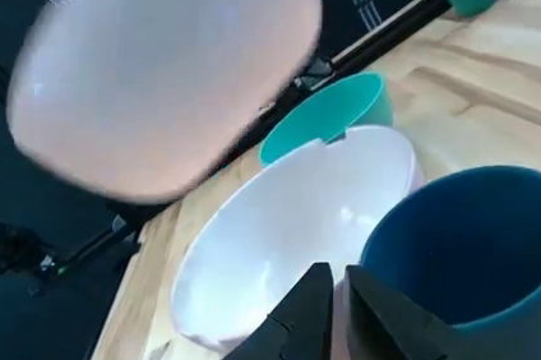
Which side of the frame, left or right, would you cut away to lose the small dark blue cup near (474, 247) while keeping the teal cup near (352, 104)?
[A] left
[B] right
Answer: B
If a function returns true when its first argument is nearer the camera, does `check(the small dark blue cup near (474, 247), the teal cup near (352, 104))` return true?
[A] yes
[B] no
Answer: A
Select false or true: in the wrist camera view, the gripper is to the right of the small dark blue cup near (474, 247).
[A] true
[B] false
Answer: B
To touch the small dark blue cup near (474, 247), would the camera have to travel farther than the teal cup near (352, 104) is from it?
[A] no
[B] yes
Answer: A
